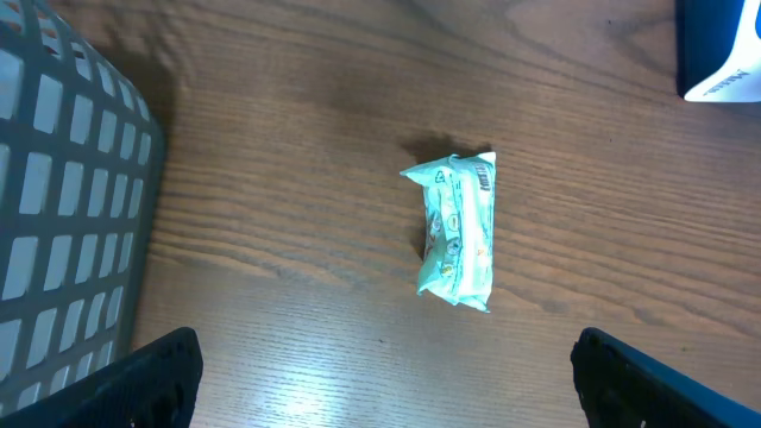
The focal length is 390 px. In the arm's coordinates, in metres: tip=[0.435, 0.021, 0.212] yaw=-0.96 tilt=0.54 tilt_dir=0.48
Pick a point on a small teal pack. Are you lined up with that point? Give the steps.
Small teal pack: at (456, 178)
Where the gripper would land: (360, 278)
Error right in the picture ≈ 0.067 m
Error up in the picture ≈ 0.076 m
Picture right, in the arm's axes = (cos(yaw), sin(yaw)) = (cos(-0.96), sin(-0.96)) = (0.574, -0.819)
Picture up, in the arm's axes = (-sin(yaw), cos(yaw)) = (0.819, 0.574)
Move = error right × picture right + error up × picture up = 0.067 × (0.574, -0.819) + 0.076 × (0.819, 0.574) = (0.101, -0.011) m
Target = tip + move = (0.435, 0.021) + (0.101, -0.011) = (0.536, 0.010) m
Distance to move = √(0.101² + (-0.011)²) = 0.102 m
Lined up (within 0.02 m)? 0.102 ≥ 0.02, so no
